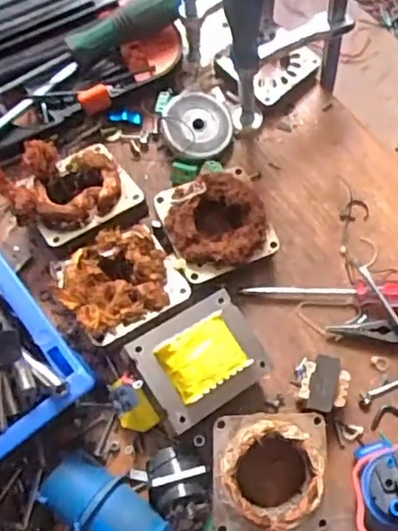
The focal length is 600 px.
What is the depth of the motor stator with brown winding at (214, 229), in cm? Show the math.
Edges: (202, 172), (243, 265)
Actual size ≈ 8.4 cm
Apparent size = √((243 − 202)² + (265 − 172)²) = 102 px
Distance from the camera = focal length × actual size ÷ apparent size = 600 × 8.4 ÷ 102 = 49.4 cm
